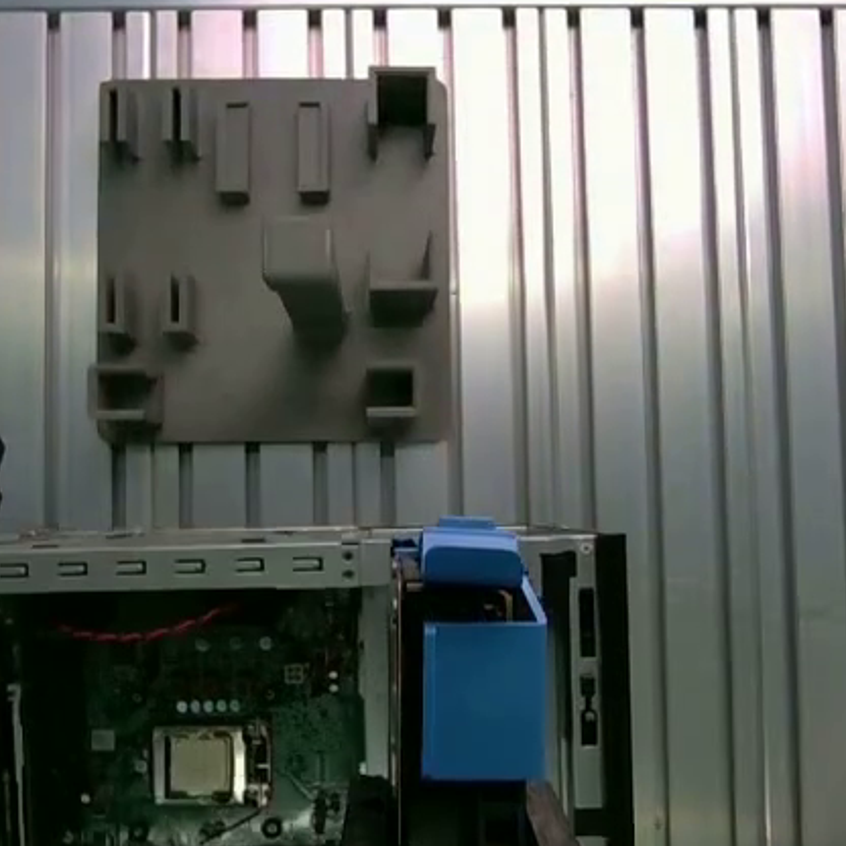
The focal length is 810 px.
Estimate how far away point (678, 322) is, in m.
0.486
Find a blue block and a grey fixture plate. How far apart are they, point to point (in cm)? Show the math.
Blue block: at (485, 668), depth ≈ 12.4 cm
Grey fixture plate: at (314, 271), depth ≈ 33.4 cm
Offset across the image ≈ 12.5 cm
Depth offset = 33.4 - 12.4 = 21.0 cm
Straight-line distance = sqrt(offset across the image^2 + depth offset^2) = sqrt(12.5^2 + 21.0^2) = 24.4 cm
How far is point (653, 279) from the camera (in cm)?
48.7
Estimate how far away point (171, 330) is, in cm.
44.6
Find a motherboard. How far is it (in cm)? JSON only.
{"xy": [114, 735], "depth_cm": 44.8}
